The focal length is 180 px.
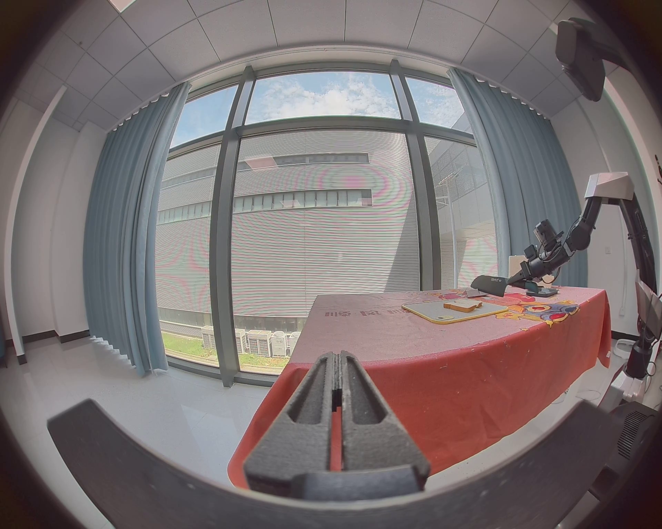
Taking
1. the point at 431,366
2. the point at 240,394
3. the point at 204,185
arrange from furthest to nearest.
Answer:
the point at 204,185 > the point at 240,394 > the point at 431,366

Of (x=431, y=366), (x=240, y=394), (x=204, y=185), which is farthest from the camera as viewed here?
(x=204, y=185)

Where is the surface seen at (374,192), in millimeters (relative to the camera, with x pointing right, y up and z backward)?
(317, 493, -1207)

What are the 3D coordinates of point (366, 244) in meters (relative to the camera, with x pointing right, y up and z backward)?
(0.245, 0.125, -1.202)

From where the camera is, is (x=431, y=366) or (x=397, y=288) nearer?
(x=431, y=366)

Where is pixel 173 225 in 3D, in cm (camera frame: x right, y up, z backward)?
(-128.0, 30.3, -118.2)

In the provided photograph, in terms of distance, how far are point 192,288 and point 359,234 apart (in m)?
1.317

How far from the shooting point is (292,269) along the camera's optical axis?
1204mm

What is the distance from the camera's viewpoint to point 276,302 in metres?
1.204

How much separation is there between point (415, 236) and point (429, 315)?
3.145ft

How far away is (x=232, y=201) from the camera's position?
3.992 ft

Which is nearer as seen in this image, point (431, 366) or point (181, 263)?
point (431, 366)

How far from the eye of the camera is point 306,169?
120.8 cm

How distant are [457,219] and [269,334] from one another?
5.392ft

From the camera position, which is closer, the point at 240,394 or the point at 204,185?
the point at 240,394

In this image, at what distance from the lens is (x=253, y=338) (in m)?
1.207

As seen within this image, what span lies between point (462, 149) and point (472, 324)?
1.672 metres

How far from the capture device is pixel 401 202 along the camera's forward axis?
1208 millimetres

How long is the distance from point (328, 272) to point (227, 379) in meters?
1.072

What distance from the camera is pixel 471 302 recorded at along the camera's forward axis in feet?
1.381

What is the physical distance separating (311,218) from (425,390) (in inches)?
45.18

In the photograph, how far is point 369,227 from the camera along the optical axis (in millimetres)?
1204

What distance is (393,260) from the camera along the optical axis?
47.19 inches
